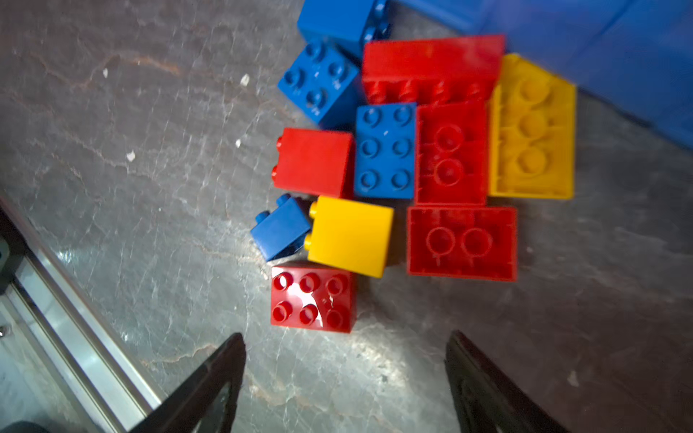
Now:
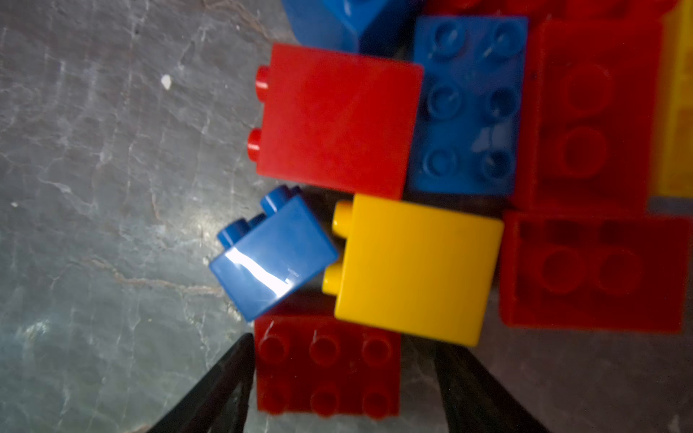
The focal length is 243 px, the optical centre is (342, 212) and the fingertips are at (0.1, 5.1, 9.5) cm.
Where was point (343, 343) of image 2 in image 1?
[316, 282]
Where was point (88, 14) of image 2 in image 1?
[205, 112]
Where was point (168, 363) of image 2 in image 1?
[225, 305]
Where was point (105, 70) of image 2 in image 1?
[209, 139]
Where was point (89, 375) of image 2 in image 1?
[183, 309]
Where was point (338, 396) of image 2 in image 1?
[313, 313]
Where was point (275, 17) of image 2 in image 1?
[294, 107]
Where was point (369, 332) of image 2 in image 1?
[329, 275]
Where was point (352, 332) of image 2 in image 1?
[321, 276]
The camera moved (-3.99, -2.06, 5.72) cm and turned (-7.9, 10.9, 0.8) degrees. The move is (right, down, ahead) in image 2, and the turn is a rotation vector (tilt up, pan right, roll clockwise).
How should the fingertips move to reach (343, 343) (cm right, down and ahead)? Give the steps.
Match in image 1: (316, 282)
Lens distortion: small
Without the rotation = (316, 282) rotated by (7.9, -10.9, -0.8) degrees = (270, 249)
Disparity in y = 249 - 343 = -94 px
Pixels from centre = 249 - 212 = 37 px
Depth = (focal length · move down - pixels from centre · move ahead) / disparity = (243 · (-2.06) - 37 · 5.72) / (-94) = (-500.58 - 211.64) / (-94) = -712.22 / (-94) = 7.6 cm
Right of the camera ≈ 0.0 cm
Down from the camera ≈ 3.8 cm
From the fingertips = (right, down, depth) - fingertips = (0.0, 3.8, 7.6) - (0.1, 5.1, 9.5) = (-0.1, -1.3, -1.9) cm
Is that point where the fingertips would close? no
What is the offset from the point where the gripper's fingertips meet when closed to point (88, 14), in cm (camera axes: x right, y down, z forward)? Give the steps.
Match in image 1: (205, 112)
Lens distortion: small
Without the rotation = (205, 112) rotated by (7.9, -10.9, -0.8) degrees = (119, 54)
Disparity in y = 54 - 14 = 40 px
Pixels from centre = 54 - 212 = -158 px
Depth = (focal length · move down - pixels from centre · move ahead) / disparity = (243 · (-2.06) - (-158) · 5.72) / 40 = (-500.58 - (-903.76)) / 40 = 403.18 / 40 = 10.1 cm
Right of the camera ≈ -10.6 cm
Down from the camera ≈ -7.7 cm
From the fingertips = (right, down, depth) - fingertips = (-10.6, -7.7, 10.1) - (0.1, 5.1, 9.5) = (-10.7, -12.8, 0.6) cm
Is that point where the fingertips would close? no
